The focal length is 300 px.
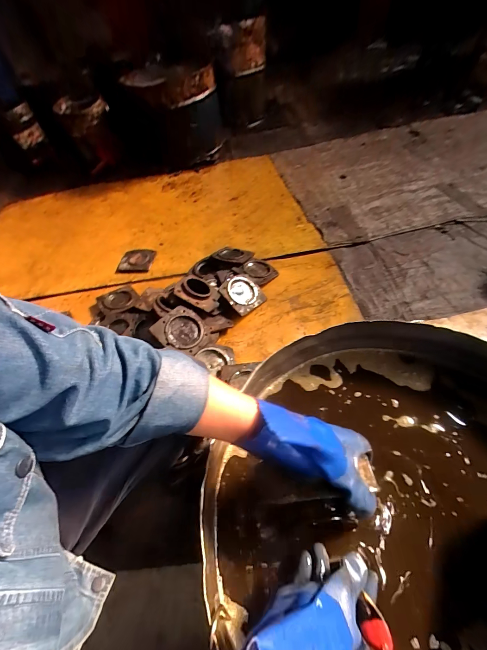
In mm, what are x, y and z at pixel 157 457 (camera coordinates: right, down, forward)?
(-121, 185, 420)

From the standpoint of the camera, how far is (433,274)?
121.2 centimetres

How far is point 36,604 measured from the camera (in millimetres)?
222

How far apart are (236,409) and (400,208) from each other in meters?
1.642

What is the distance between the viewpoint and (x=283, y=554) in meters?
0.421

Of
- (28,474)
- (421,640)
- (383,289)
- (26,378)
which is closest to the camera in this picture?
(26,378)

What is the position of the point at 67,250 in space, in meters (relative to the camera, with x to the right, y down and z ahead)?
(-1.094, -0.464, 1.864)

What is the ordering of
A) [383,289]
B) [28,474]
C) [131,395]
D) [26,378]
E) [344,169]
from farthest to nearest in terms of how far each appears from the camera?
[344,169], [383,289], [131,395], [28,474], [26,378]

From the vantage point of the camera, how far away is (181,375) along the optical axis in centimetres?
33.4

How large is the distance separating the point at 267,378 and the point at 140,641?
1.896 ft

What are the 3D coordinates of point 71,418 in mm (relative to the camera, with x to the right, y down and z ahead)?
(-148, 81, 258)

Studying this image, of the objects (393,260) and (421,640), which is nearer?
(421,640)

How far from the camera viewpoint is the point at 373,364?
0.591 meters

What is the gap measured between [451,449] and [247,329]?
28.49 inches

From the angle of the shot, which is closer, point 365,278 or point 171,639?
point 171,639

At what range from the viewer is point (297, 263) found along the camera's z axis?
1.332 metres

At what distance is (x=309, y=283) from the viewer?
124.9 cm

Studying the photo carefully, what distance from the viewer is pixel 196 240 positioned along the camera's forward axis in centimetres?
159.9

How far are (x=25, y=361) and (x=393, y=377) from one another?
56.8cm

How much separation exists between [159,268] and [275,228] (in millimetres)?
654

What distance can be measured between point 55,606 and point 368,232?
158.4cm

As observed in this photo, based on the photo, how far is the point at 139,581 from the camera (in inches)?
25.61

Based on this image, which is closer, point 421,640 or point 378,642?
point 378,642
